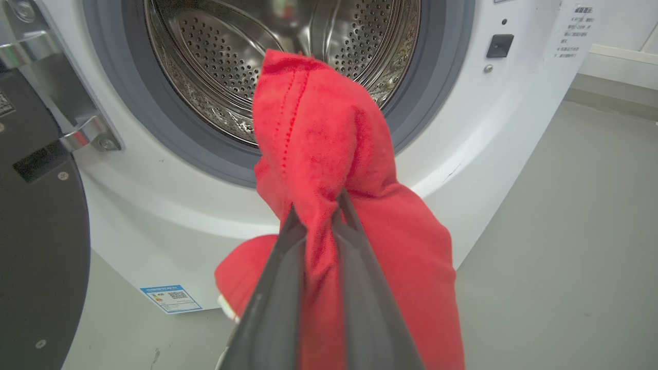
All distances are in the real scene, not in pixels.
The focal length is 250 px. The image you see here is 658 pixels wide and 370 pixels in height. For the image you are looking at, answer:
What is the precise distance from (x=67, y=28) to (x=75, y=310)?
0.856 feet

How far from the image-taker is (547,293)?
0.524 metres

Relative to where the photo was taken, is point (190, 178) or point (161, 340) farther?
point (161, 340)

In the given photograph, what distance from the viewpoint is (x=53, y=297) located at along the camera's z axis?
0.214 meters

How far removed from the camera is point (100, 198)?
0.283m

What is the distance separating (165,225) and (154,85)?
17.4cm

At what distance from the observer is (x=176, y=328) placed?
499mm

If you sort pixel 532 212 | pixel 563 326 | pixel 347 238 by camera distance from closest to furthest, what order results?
1. pixel 347 238
2. pixel 563 326
3. pixel 532 212

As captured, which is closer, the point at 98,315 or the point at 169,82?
the point at 169,82

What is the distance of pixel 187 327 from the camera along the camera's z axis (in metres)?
0.500

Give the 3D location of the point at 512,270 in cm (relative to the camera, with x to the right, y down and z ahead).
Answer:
(42.9, 21.2, 57.1)

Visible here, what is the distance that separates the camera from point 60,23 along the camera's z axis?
190 mm

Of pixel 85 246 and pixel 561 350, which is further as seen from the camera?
pixel 561 350

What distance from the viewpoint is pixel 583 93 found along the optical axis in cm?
116.7

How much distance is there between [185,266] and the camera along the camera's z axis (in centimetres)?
38.8

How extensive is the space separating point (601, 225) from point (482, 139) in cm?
67.1

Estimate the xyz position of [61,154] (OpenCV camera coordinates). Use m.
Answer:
(-0.231, -0.021, 0.211)

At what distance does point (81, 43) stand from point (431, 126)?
0.353m

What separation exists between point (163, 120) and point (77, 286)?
0.184m

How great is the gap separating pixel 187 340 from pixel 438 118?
1.937 ft

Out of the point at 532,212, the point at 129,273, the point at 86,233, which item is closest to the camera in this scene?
the point at 86,233

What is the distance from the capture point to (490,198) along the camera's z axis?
382mm

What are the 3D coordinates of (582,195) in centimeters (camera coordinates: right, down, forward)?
(77.6, 5.2, 73.3)
